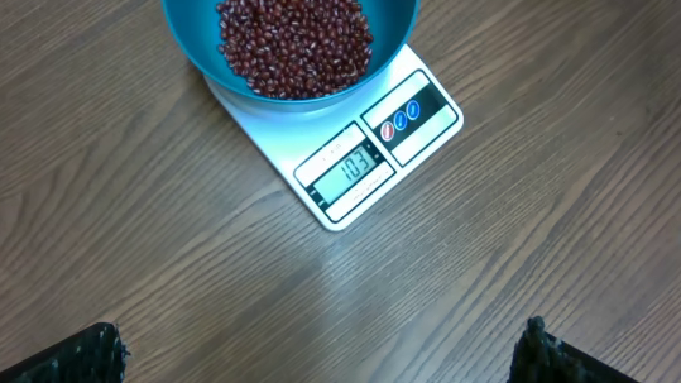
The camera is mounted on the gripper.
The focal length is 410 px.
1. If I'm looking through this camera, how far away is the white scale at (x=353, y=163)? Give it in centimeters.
33.7 centimeters.
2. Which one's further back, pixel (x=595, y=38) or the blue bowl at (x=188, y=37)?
Pixel (x=595, y=38).
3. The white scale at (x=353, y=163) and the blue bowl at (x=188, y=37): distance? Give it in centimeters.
15.3 centimeters.
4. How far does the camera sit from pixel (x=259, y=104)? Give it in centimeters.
27.8 centimeters.
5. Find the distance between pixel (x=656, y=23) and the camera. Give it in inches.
15.8 inches.
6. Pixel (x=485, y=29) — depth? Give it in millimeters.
387 millimeters.
